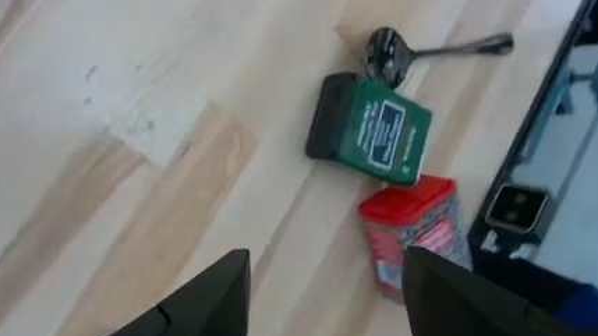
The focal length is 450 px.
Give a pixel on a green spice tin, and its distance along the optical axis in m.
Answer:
(375, 126), 0.302 m

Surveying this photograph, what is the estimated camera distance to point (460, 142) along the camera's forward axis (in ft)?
1.311

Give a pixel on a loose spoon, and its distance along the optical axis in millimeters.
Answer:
[424,50], 359 millimeters

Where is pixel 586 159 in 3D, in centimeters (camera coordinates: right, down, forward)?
(142.9, -4.0, 227.2)

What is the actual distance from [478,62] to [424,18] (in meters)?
0.078

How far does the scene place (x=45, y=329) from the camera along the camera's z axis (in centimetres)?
22.6

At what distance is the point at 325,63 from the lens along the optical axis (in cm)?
30.8

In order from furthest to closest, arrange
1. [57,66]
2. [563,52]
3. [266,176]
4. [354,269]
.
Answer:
[563,52] → [354,269] → [266,176] → [57,66]

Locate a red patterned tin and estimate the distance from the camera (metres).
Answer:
(417,223), 0.311 metres

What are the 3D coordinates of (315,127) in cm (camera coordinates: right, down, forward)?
(1.1, -2.7, 30.2)

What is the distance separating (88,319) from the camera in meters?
0.238

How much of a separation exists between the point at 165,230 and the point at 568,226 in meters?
2.458

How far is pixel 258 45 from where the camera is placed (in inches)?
10.96

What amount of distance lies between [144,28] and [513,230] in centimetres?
33.4

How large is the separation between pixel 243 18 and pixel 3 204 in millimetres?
163

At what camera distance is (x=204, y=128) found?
264mm

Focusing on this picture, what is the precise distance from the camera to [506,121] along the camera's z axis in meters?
0.436

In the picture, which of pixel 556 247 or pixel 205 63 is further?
pixel 556 247

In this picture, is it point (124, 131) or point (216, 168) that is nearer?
point (124, 131)

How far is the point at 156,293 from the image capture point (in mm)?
258
